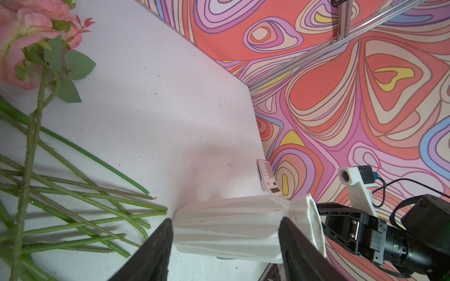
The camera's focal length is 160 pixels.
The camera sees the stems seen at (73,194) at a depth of 18.7 centimetres.
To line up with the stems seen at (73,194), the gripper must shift left.
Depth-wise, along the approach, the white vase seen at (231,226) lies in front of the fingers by 7.8 centimetres.
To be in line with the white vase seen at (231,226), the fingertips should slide 0.9 centimetres right.
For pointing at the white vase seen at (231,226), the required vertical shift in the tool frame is down.
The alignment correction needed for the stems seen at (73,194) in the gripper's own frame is 18.1 centimetres left and 5.2 centimetres down.
